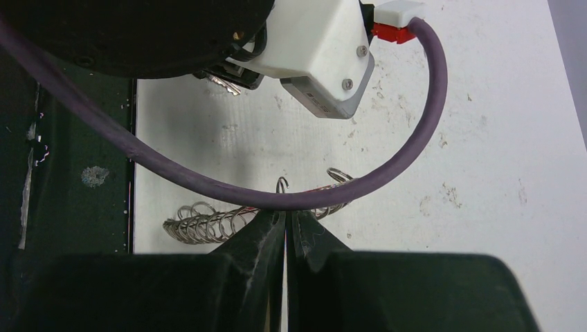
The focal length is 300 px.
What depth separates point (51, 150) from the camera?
219 mm

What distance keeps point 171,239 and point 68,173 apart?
0.295ft

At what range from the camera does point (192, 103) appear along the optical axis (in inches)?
10.55

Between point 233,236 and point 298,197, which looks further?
point 298,197

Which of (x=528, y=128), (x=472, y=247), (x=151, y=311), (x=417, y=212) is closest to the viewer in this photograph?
(x=151, y=311)

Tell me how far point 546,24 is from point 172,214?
2.355 ft

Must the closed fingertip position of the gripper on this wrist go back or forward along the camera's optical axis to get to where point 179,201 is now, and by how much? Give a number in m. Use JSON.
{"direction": "forward", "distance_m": 0.098}

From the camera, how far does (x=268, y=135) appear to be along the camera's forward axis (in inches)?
11.41

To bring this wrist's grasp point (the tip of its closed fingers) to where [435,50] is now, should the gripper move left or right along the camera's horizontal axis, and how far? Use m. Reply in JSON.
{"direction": "right", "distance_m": 0.068}

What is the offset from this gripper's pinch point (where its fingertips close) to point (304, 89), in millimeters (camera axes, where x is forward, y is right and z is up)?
(2, 9, 56)

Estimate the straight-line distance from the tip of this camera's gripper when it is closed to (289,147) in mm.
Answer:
151

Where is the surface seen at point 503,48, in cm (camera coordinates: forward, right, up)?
(48.3, 34.6, 19.0)

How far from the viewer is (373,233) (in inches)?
12.36

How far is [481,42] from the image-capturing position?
0.462 m

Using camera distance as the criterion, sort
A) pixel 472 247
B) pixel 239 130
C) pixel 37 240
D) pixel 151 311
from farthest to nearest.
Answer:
pixel 472 247
pixel 239 130
pixel 37 240
pixel 151 311

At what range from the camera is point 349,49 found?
0.482 feet

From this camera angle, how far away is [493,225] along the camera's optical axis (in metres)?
0.389

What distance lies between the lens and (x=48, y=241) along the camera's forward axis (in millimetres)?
208

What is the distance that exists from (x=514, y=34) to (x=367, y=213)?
17.63 inches

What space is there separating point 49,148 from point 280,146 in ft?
0.600

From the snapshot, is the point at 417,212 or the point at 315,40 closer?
the point at 315,40

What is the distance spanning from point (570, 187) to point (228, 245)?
611 millimetres

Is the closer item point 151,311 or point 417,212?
point 151,311

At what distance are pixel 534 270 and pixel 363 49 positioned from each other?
43.7 cm

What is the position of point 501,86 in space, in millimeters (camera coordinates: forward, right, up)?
(459, 324, 122)

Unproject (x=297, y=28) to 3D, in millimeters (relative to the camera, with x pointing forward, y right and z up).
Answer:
(140, 3, 64)

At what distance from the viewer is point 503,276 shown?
1.28 inches
